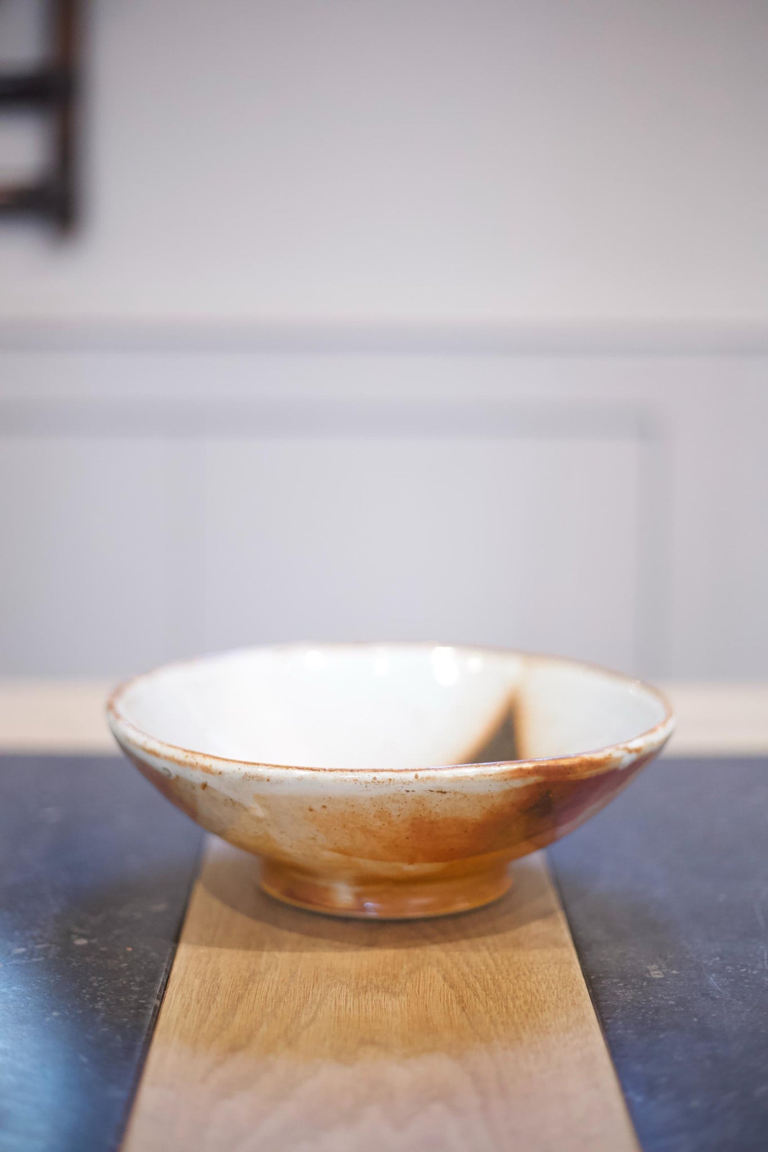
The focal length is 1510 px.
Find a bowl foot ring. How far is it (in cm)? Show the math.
Position in the image: (384, 892)
Endpoints: (261, 887), (503, 894)
Apparent span = √((503 - 261)² + (894 - 887)²) = 242 px
Actual span ≈ 7.8 cm
Distance = focal length × actual span / apparent span = 1510 × 7.8 / 242 = 48.7 cm
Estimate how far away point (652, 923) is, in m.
0.493
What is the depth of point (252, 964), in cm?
46.0
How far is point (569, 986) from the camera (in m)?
0.449
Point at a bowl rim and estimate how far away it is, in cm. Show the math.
Position in the image: (447, 770)
Endpoints: (106, 710), (673, 728)
Apparent span = √((673 - 106)² + (728 - 710)²) = 567 px
Actual span ≈ 17.0 cm
Distance = focal length × actual span / apparent span = 1510 × 17.0 / 567 = 45.3 cm
